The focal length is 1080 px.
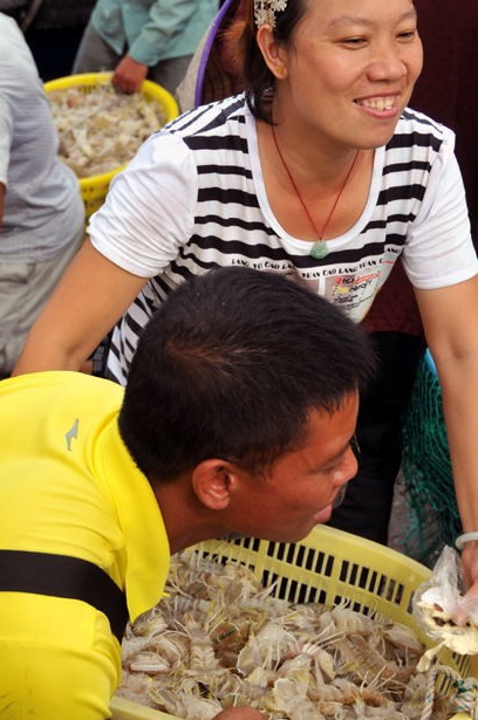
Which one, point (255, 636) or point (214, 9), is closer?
point (255, 636)

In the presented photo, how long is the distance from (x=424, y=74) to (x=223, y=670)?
1379 millimetres

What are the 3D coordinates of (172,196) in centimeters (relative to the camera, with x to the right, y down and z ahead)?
(-12, -30, 199)

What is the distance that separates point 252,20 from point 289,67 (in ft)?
0.54

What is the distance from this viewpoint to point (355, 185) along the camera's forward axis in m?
2.08

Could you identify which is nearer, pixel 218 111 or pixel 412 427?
pixel 218 111

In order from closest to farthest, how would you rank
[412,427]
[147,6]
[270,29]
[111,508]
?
[111,508], [270,29], [412,427], [147,6]

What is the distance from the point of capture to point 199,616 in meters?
2.35

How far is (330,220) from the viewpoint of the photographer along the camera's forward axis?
81.9 inches

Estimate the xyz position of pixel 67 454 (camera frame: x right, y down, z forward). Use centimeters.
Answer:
(-25, 14, 154)

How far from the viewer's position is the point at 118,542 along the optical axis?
4.96ft

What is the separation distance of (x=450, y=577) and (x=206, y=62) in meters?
1.68

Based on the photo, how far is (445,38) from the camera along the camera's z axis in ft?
7.77

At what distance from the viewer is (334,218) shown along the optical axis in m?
2.08

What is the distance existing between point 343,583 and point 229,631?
0.88 ft

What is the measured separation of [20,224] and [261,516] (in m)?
2.59

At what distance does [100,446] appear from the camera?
1.59 m

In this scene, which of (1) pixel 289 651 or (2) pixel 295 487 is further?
(1) pixel 289 651

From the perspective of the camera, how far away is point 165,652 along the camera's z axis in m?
2.24

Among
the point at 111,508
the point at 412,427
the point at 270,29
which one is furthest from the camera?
the point at 412,427

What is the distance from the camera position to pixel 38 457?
1.54 m

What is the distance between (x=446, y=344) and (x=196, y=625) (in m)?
0.80

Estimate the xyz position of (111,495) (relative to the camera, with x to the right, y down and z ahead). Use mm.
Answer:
(-182, 194, 1539)
